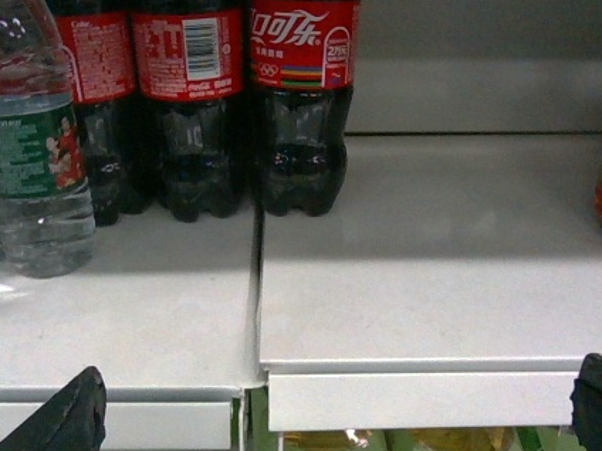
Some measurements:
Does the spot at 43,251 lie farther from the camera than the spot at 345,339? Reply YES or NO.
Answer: YES
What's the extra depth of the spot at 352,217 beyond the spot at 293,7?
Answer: about 71 millimetres
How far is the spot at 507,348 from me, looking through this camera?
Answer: about 309 millimetres
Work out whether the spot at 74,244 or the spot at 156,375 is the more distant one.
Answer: the spot at 74,244
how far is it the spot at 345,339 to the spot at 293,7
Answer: about 215 millimetres
